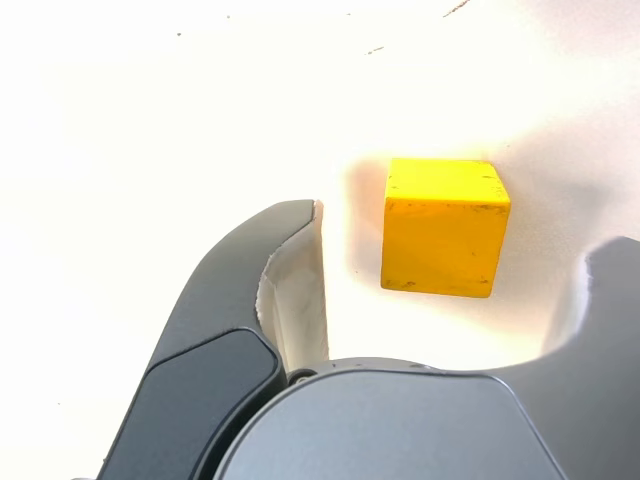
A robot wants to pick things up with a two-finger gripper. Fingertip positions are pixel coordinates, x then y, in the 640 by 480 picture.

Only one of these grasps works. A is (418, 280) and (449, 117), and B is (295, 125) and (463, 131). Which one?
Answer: A

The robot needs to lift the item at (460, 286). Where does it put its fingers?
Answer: [[360, 203], [520, 215]]

